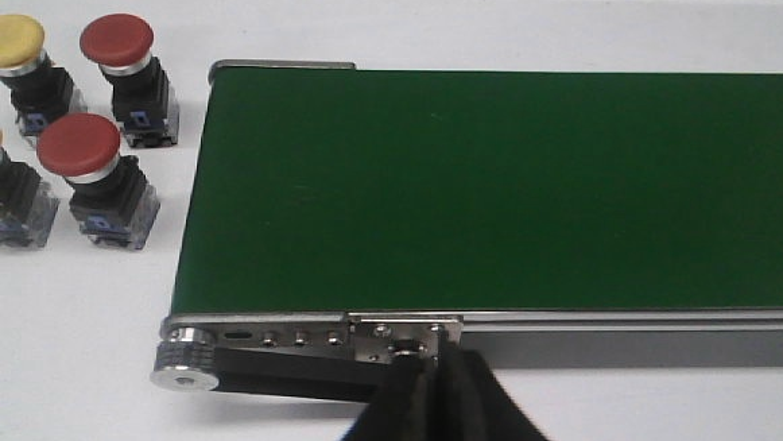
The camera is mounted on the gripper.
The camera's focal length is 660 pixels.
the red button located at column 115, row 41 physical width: 1.5 inches.
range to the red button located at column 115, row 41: 14.3 inches.
